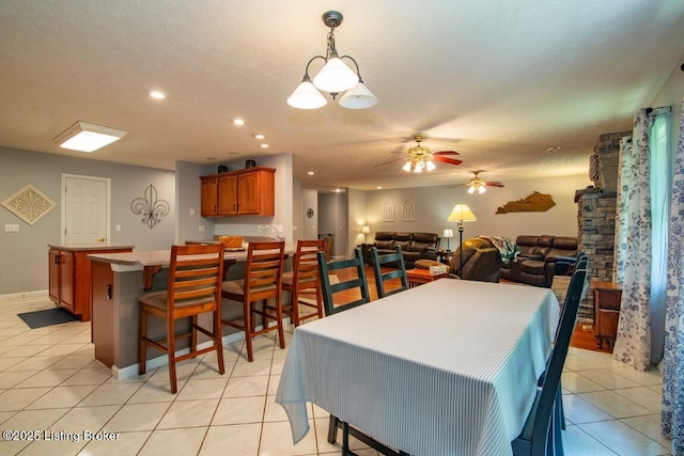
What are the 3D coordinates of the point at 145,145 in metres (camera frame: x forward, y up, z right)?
(4.47, 1.16, -2.77)

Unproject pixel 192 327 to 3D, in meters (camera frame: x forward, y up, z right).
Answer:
(2.64, -0.83, -1.25)

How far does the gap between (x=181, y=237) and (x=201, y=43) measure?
166 inches

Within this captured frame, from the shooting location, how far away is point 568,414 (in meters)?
1.96

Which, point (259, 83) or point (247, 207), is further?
point (247, 207)

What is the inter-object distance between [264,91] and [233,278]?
1.81 meters

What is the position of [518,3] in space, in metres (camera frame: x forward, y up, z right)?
(1.61, 1.14, 0.90)

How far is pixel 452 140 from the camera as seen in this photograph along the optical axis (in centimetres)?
426

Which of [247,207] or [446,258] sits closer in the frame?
[247,207]

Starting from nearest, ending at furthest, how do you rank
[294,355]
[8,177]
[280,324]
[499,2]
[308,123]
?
[294,355] < [499,2] < [280,324] < [308,123] < [8,177]

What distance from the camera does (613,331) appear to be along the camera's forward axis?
2896 mm

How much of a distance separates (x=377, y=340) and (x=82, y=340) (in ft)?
11.4

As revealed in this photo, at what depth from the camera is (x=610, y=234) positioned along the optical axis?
381 cm

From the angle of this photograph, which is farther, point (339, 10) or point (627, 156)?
point (627, 156)

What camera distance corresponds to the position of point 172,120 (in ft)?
11.1

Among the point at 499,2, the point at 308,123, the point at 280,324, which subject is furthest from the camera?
the point at 308,123

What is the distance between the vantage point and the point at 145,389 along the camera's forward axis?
2.24 metres

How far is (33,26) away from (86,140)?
246 cm

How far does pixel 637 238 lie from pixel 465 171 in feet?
13.5

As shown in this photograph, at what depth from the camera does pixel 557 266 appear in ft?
20.0

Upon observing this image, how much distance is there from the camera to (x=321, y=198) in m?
11.1

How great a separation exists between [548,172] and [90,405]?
26.2 feet

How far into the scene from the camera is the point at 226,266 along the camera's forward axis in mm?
2891
